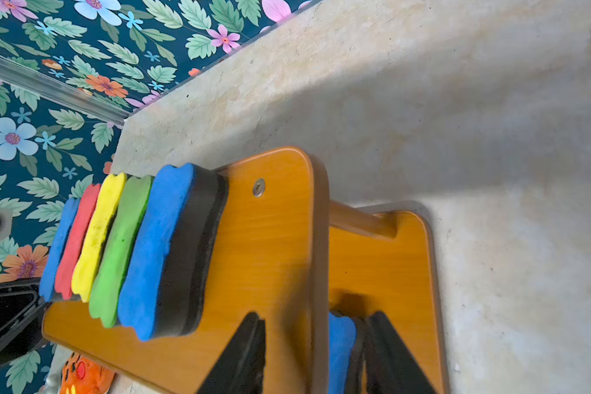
> Is the closest approach of the TCP's axis to the blue eraser at pixel (172, 182) within 30 mm?
(A) Yes
(B) No
(B)
> How far laterally do the gripper fingers have to travel to be aligned with the yellow eraser at pixel (114, 182)?
(A) 125 mm right
(B) 125 mm left
(B)
> Distance the end effector must still advance to draw level with the yellow eraser at pixel (114, 182)?
(A) 50 mm
(B) 193 mm
(C) 98 mm
(D) 26 mm
(C)
> Distance from the jaw tips to the blue eraser at pixel (172, 182) along the approach axis?
(A) 66 mm
(B) 31 mm
(A)
